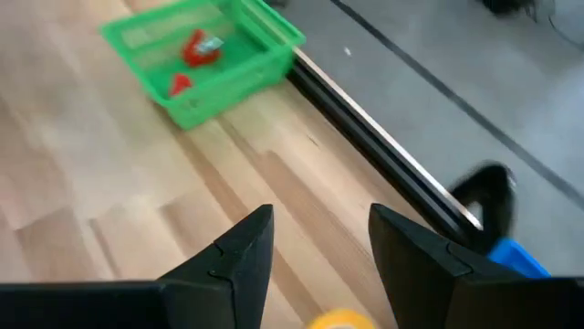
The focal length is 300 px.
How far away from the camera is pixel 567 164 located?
1.49 meters

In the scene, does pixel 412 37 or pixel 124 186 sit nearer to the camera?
pixel 124 186

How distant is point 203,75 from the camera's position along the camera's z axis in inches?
12.48

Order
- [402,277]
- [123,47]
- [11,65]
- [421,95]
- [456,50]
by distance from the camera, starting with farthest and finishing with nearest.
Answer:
[456,50] > [421,95] > [11,65] > [123,47] > [402,277]

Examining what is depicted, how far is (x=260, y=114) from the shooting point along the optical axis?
304mm

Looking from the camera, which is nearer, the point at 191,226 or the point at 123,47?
the point at 191,226

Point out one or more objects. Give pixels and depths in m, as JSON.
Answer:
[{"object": "green slotted plastic basket", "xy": [240, 72], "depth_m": 0.257}]

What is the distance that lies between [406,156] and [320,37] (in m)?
1.63

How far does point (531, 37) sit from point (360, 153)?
2.52 meters

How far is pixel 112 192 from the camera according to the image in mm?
243

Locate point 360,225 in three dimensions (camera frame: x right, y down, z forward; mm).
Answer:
(56, 53, 259)

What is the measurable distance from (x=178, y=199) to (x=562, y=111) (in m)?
2.20

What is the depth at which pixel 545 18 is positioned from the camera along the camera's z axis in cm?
219.0

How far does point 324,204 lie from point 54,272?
0.21m

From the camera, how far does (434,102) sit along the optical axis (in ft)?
5.20

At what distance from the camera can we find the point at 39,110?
0.27m

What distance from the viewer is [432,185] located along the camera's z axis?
268 mm

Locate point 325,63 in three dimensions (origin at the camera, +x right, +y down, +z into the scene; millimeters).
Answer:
(154, -558, 1623)
